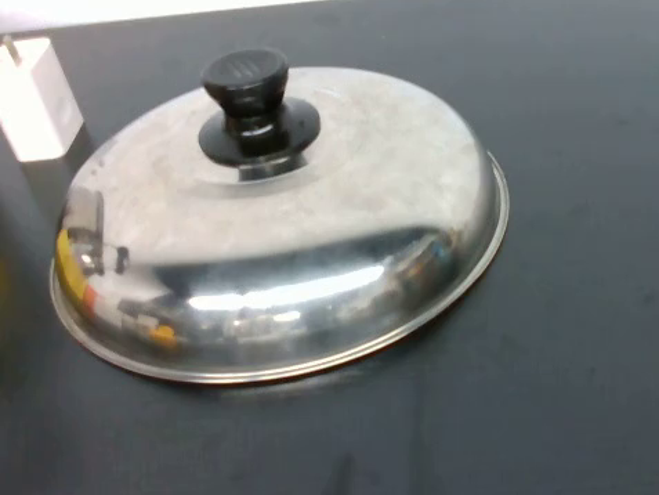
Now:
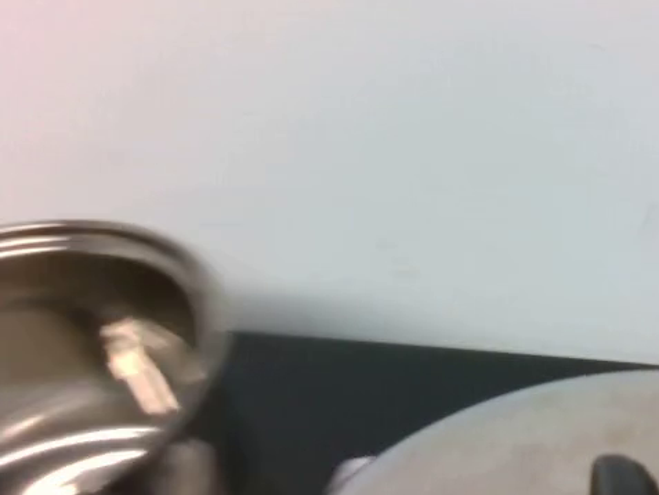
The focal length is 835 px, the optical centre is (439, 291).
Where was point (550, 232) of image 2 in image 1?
out of view
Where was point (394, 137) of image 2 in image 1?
out of view
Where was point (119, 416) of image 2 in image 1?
out of view
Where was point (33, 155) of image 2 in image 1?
out of view
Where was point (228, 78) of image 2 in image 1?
out of view
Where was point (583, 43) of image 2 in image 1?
out of view
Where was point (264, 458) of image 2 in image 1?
out of view
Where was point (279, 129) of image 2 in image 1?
out of view
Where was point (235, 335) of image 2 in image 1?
out of view
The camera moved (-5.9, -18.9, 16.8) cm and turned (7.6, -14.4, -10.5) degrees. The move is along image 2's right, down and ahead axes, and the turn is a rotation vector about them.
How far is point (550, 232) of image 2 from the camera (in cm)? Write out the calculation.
Match in image 1: out of view, so can't triangulate
Estimated depth ≈ 47.1 cm
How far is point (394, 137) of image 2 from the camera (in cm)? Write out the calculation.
Match in image 1: out of view, so can't triangulate
Estimated depth ≈ 46.3 cm
